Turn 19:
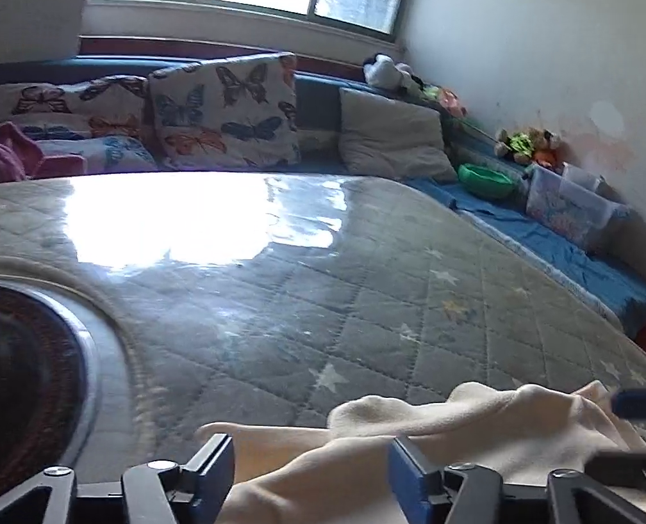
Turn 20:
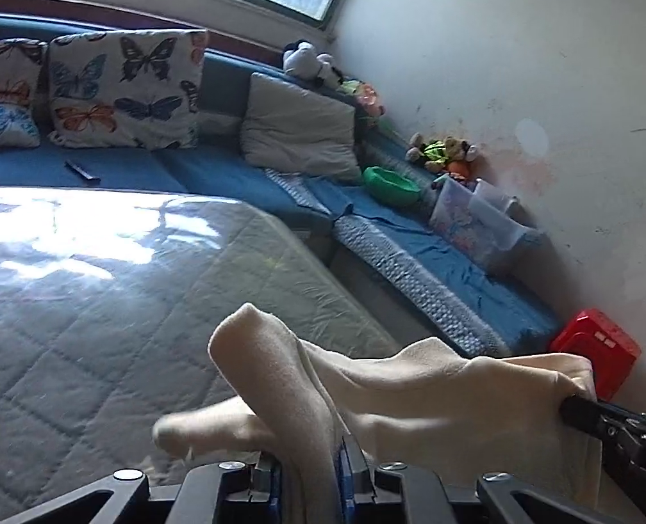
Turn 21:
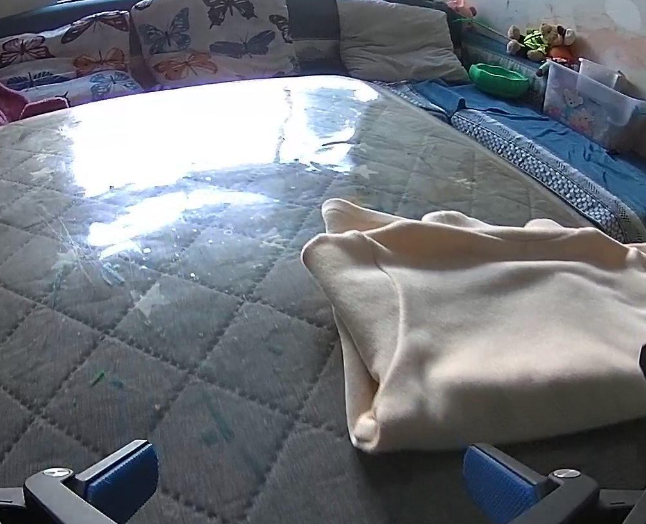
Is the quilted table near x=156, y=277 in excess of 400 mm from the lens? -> No
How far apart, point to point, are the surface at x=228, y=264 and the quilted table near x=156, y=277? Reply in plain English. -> That's roughly 42 mm.
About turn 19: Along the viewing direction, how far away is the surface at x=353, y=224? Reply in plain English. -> It's about 527 mm away.
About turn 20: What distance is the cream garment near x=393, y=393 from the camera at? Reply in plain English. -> It's 213 mm away.
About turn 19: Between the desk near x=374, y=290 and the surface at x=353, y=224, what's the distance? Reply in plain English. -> About 146 mm.
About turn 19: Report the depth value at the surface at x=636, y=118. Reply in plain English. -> Maybe 1772 mm.
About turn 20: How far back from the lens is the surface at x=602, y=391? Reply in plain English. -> Depth: 1461 mm.
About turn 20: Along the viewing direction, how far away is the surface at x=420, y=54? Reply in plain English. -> I'd say 2432 mm.
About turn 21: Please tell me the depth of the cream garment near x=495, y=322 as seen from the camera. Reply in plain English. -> Depth: 224 mm.
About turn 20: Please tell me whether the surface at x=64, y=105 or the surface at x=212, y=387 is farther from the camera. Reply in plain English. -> That's the surface at x=64, y=105.
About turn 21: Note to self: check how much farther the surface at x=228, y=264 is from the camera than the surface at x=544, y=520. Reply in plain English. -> By about 198 mm.
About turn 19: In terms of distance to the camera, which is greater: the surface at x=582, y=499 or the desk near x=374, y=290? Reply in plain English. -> Probably the desk near x=374, y=290.
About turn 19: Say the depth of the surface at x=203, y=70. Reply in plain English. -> The camera is 1724 mm from the surface at x=203, y=70.
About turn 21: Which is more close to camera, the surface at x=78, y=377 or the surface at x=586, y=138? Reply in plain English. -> the surface at x=78, y=377
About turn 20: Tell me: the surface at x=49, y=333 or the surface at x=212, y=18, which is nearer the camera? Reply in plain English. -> The surface at x=49, y=333, by the look of it.
